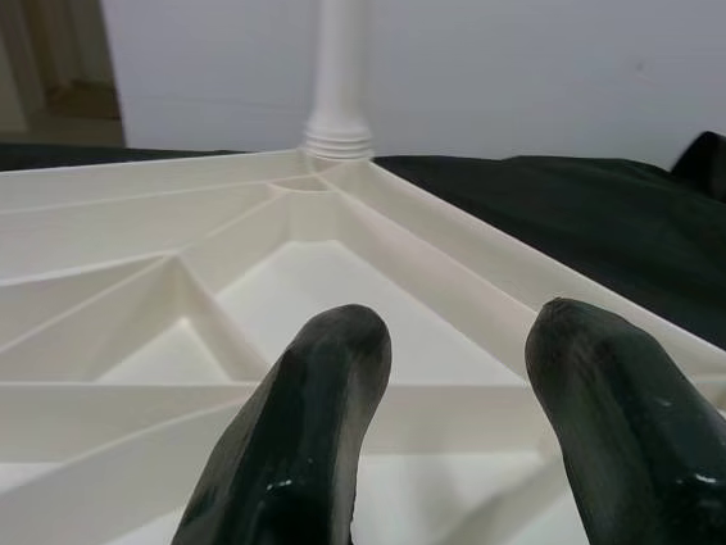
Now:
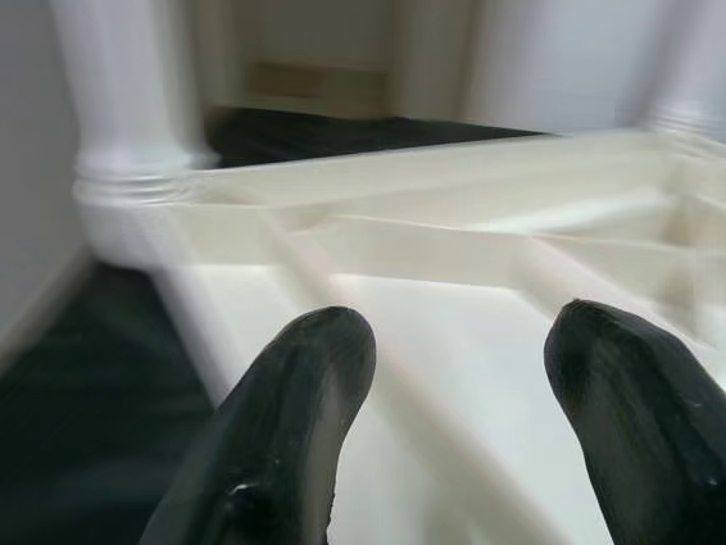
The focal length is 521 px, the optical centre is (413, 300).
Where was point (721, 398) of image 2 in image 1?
on the gripper
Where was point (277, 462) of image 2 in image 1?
on the gripper
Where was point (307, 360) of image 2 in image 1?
on the gripper
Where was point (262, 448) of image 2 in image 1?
on the gripper
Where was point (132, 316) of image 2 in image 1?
out of view
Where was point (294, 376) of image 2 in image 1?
on the gripper
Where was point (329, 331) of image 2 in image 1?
on the gripper
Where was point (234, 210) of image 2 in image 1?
out of view
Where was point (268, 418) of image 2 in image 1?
on the gripper
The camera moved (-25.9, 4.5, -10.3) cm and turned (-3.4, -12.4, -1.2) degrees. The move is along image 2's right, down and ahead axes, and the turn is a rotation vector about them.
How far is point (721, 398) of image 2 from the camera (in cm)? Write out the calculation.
Match in image 1: it moves with the camera, so can't triangulate
Depth by eye: about 6.4 cm
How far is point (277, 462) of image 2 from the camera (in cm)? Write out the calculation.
Match in image 1: it moves with the camera, so can't triangulate
Depth by eye: about 6.0 cm
